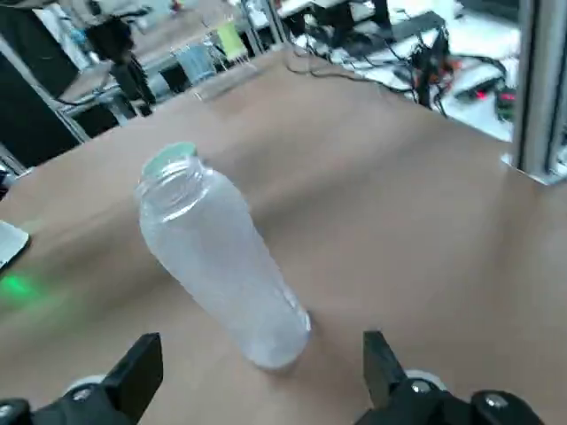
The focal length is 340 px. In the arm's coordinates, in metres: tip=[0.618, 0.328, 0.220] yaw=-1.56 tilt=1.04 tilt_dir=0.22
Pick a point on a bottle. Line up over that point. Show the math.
Bottle: pixel (221, 257)
Where the gripper would land: below the image
Offset right in the image ≈ -0.058 m
Offset up in the image ≈ 0.103 m
Image right, in the arm's axes = (cos(yaw), sin(yaw)) = (cos(-1.56), sin(-1.56)) = (0.011, -1.000)
Image up, in the arm's axes = (-sin(yaw), cos(yaw)) = (1.000, 0.011)
Move = offset right × image right + offset up × image up = -0.058 × (0.011, -1.000) + 0.103 × (1.000, 0.011) = (0.102, 0.059) m
New position = tip + move = (0.618, 0.328) + (0.102, 0.059) = (0.720, 0.387) m
Length of the move = √(0.102² + 0.059²) = 0.118 m
Lined up before moving (within 0.02 m)? 0.118 ≥ 0.02, so no
